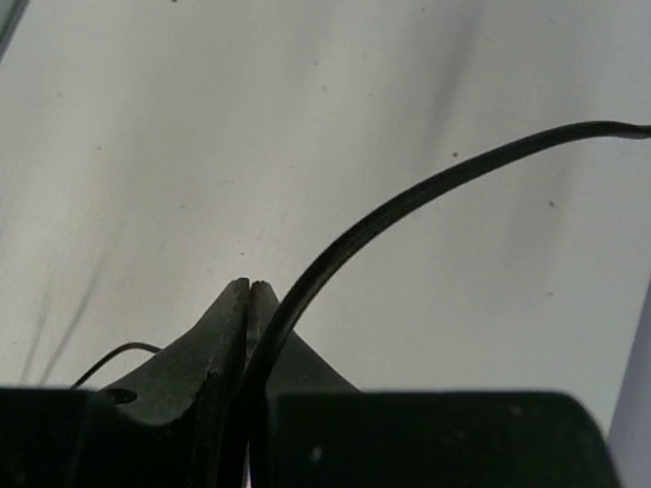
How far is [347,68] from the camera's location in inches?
17.42

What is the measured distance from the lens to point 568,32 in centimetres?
59.1

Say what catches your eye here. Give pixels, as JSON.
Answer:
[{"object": "thin black cord", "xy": [416, 187]}]

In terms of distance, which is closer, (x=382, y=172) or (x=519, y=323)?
(x=382, y=172)

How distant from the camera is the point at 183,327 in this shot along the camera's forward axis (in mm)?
379

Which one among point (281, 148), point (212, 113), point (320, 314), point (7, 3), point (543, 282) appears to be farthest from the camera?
point (543, 282)

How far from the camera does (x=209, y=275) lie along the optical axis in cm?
38.8

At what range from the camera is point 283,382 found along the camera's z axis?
0.270 feet

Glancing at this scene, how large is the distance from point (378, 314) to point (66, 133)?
277mm

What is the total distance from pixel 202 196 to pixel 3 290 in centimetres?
13.7

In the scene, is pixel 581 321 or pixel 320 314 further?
pixel 581 321

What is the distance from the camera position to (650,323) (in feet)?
2.273

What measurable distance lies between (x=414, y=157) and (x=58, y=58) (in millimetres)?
288

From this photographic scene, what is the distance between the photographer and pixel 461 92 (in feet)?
1.679

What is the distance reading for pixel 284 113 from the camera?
0.413 m

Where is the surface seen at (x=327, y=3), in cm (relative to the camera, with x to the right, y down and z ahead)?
(0.1, -18.4, 42.9)

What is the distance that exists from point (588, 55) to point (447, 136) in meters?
0.225

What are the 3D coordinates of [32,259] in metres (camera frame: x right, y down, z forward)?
(-0.175, 0.010, 0.322)
